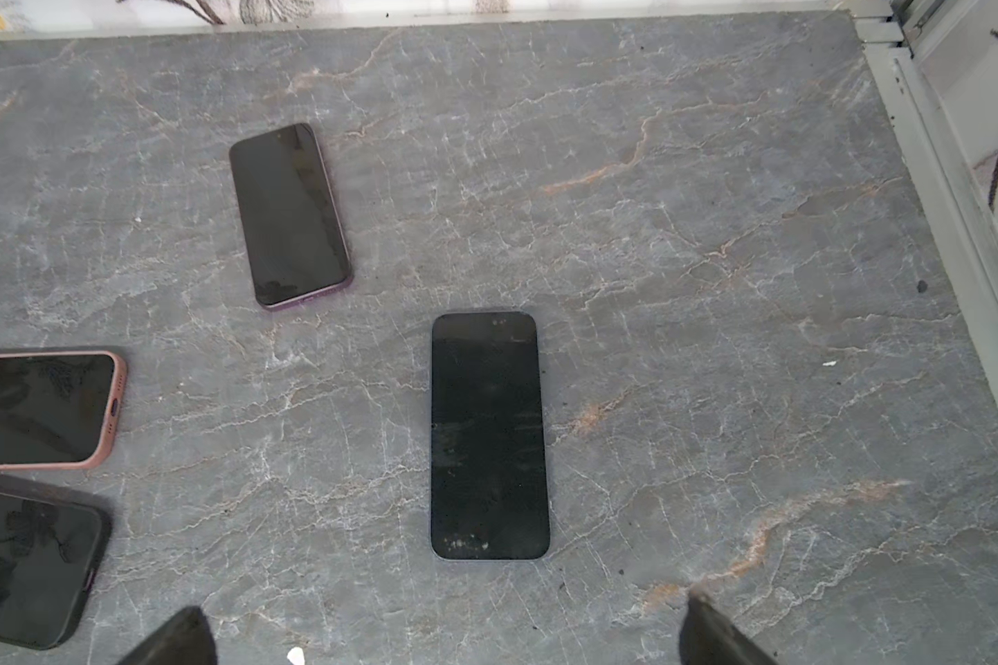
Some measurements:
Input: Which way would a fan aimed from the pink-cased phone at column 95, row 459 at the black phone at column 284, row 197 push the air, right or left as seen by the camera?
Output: right
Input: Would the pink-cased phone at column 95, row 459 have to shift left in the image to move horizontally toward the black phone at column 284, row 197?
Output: no
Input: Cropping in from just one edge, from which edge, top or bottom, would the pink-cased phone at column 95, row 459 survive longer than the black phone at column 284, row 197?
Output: top
